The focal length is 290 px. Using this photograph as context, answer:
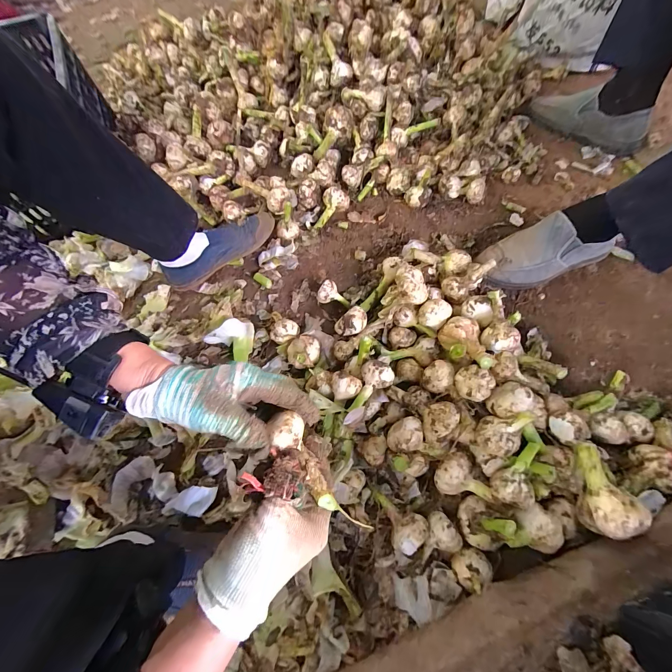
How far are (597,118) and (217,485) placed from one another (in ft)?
3.859

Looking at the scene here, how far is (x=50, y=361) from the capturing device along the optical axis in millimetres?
246

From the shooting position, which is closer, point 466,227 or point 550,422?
point 550,422

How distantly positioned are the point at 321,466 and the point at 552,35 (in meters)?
1.380

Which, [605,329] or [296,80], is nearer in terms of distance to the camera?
[605,329]

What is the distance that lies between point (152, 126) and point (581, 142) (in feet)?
3.588

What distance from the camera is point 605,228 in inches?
20.55

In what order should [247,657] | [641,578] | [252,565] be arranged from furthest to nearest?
[247,657] > [641,578] > [252,565]

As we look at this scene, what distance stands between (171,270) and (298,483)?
19.20 inches

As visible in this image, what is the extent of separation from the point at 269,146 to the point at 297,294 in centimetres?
42.3

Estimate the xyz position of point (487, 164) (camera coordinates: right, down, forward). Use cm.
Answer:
(36.0, -40.8, 70.1)

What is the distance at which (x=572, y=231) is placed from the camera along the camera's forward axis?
53.8cm

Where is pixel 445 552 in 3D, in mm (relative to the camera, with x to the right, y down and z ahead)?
(149, 294, 400)

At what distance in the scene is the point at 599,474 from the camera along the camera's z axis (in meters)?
0.355

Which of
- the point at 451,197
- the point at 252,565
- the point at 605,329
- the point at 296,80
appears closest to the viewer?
the point at 252,565

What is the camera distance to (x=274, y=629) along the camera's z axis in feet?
1.259

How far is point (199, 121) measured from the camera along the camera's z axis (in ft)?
2.353

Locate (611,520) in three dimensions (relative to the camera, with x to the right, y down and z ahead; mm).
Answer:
(301, 202, 322)

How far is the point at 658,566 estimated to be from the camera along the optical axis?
31.9 centimetres

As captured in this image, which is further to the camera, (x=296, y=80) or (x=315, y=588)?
(x=296, y=80)

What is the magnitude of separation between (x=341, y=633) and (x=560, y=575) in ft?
0.871

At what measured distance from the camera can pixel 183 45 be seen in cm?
91.1

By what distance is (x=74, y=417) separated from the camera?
265 mm
